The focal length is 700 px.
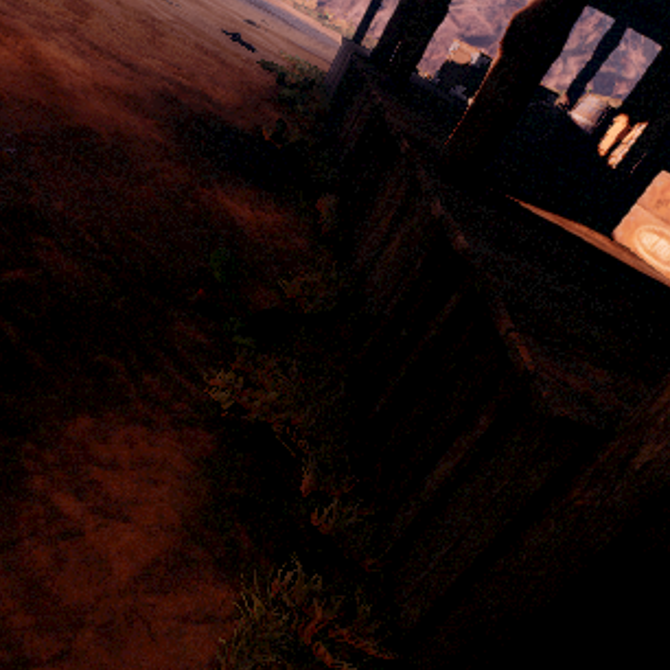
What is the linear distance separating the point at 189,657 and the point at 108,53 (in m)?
7.30

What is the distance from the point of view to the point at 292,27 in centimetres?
2480

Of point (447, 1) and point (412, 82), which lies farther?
point (412, 82)

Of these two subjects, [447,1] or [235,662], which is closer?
[235,662]

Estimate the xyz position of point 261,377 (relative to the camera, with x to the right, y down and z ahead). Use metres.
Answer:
(-0.36, 0.20, 3.25)

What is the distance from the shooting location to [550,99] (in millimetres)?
14318

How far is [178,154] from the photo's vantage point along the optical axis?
5.66 metres

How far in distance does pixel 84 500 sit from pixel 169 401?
2.41ft

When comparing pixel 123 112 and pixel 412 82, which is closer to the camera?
pixel 123 112

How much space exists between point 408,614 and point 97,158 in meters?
3.69

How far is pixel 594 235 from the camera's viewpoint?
216 inches

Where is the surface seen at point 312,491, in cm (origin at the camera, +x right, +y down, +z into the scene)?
(-11, 62, 276)

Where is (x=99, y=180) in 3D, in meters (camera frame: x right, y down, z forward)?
(-1.54, -0.99, 4.37)

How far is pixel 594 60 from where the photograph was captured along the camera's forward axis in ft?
47.8

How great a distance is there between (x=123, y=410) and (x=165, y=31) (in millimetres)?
9859

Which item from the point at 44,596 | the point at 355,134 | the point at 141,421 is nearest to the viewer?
the point at 44,596

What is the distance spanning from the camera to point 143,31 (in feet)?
32.4

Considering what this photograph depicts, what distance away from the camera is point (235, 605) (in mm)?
2069

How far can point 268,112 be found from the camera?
917 cm

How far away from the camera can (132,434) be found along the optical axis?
247cm

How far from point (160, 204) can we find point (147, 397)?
7.18 feet

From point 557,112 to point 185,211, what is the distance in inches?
349

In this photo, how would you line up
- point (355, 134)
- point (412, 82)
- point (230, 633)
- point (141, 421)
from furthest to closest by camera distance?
point (412, 82) > point (355, 134) > point (141, 421) > point (230, 633)
